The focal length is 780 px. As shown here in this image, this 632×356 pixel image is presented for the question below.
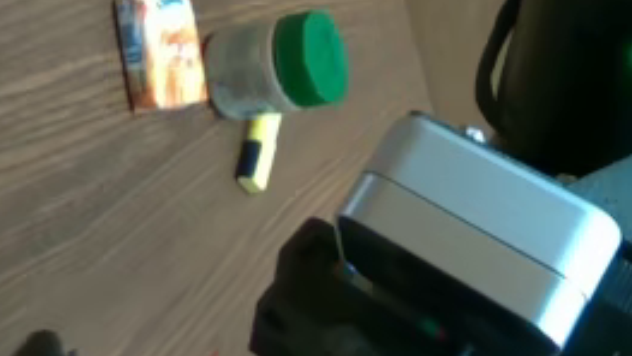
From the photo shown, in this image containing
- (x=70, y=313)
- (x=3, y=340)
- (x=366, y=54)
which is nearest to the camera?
(x=3, y=340)

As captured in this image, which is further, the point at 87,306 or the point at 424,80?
the point at 424,80

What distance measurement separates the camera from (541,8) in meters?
0.203

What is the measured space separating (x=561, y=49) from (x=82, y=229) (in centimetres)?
30.0

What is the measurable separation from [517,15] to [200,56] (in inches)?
13.93

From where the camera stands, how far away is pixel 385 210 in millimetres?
143

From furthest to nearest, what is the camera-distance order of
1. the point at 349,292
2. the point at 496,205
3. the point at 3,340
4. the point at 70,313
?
the point at 70,313
the point at 3,340
the point at 349,292
the point at 496,205

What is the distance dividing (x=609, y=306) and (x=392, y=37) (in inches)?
30.37

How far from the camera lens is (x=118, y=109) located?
46.3cm

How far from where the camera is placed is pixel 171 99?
47.4 centimetres

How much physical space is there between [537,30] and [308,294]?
0.088 meters

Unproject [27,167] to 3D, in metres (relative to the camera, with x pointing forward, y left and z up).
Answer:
(0.392, 0.151, 0.005)

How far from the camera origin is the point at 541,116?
0.216m

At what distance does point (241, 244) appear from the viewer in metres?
0.574

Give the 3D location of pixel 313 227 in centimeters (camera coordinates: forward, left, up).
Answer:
(20.8, 0.2, -1.2)

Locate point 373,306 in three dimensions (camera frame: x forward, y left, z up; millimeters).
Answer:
(194, -12, -30)

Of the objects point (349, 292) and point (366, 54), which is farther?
point (366, 54)

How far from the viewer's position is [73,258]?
41.7 centimetres

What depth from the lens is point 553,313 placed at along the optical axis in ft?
0.449

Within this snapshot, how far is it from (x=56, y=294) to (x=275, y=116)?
0.254 meters

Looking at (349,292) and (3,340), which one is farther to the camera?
(3,340)

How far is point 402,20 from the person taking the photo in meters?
0.931

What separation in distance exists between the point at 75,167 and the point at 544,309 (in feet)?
1.099
